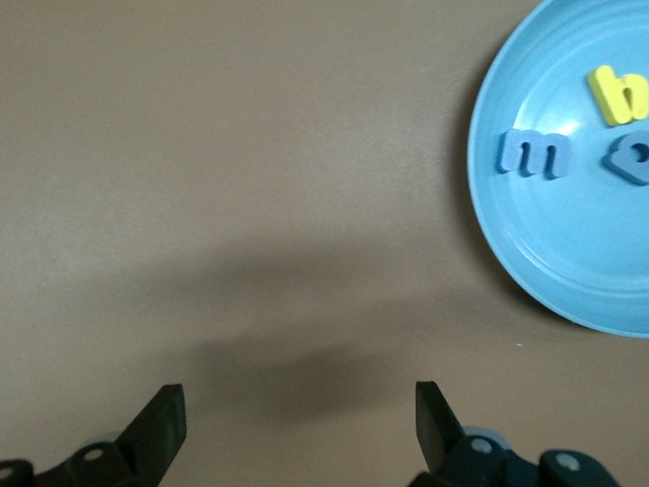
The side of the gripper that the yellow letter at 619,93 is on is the right.
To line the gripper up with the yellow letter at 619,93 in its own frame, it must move 5.3 in up.
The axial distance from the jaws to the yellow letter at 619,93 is 2.4 in.
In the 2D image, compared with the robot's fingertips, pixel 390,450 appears lower.
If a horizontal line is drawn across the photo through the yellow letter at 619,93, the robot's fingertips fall below it.
